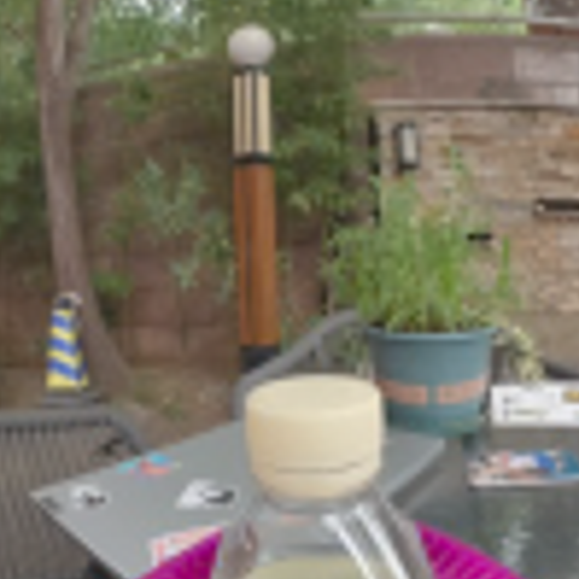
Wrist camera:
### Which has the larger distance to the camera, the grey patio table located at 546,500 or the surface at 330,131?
The surface at 330,131.

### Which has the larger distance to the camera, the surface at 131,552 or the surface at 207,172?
The surface at 207,172.

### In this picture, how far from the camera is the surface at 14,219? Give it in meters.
Looks like 3.06 m.

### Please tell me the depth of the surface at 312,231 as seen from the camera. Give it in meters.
I'd estimate 3.09 m.

